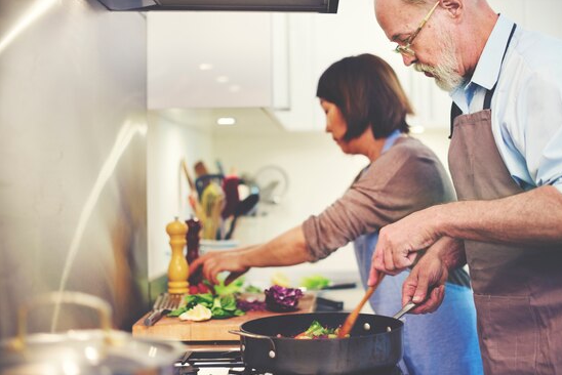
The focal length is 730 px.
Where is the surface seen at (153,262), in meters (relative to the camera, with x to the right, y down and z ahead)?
(-0.41, 0.24, 2.36)

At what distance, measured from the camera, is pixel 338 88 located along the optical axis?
202cm

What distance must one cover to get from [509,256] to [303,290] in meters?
0.96

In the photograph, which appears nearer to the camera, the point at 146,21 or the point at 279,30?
the point at 146,21

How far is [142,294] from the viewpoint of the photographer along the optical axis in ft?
6.24

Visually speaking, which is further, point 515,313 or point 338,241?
point 338,241

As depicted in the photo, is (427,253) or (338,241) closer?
(427,253)

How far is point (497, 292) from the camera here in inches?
49.9

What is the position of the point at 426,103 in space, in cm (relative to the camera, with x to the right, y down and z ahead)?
(64, -37, 321)

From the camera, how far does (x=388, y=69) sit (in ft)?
6.70

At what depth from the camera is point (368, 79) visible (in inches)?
78.9

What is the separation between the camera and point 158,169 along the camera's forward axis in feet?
8.21

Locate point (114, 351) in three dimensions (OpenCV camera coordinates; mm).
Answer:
(-125, 123, 545)

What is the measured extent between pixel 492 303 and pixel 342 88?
907 millimetres

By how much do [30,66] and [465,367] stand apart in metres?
1.27

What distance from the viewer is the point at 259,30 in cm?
219

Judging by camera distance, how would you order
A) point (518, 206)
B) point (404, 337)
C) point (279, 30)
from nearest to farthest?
point (518, 206)
point (404, 337)
point (279, 30)

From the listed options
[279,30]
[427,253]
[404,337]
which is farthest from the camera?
[279,30]

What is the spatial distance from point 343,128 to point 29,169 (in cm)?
108

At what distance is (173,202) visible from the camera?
277 cm

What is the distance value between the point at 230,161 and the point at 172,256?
1.82 meters

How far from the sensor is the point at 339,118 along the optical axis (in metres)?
2.04

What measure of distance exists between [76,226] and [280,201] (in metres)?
2.48
